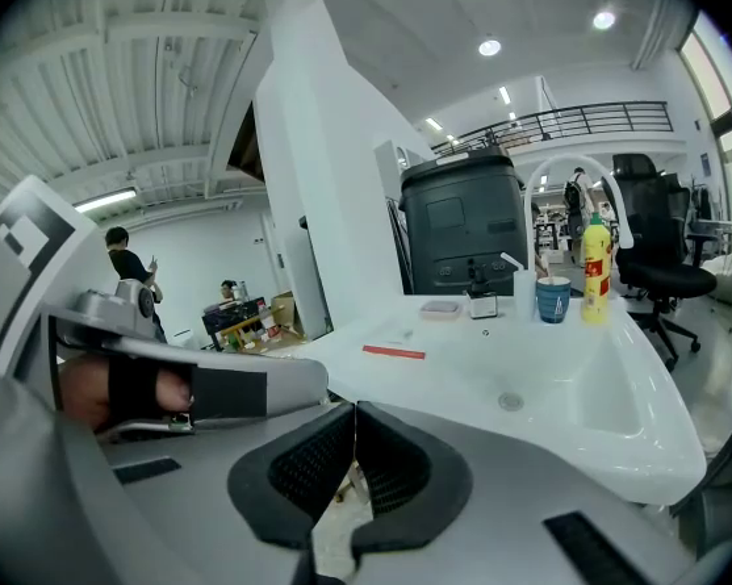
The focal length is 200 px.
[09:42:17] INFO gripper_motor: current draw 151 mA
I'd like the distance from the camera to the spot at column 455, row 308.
538 millimetres
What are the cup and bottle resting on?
A white sink
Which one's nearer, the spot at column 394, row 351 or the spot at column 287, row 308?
the spot at column 394, row 351
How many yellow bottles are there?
One
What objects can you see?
Sink, faucet, yellow bottle, blue cup, red strip, black bin, office chair, people
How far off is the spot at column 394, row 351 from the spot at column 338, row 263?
363 millimetres
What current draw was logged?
151 mA
